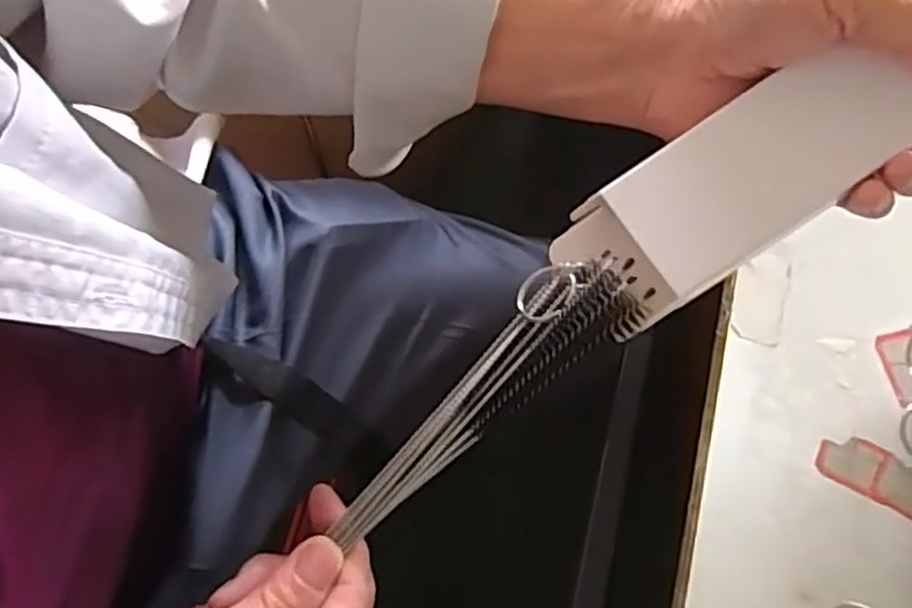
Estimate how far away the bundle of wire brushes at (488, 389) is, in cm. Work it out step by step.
Opposite edges: (325, 534), (650, 289)
True size: about 16.2 cm
Size in the image = sqrt((650 - 325)^2 + (534 - 289)^2) = 407 px
Focal length: about 730 px
Depth = focal length * true size / size in the image = 730 * 16.2 / 407 = 29.1 cm
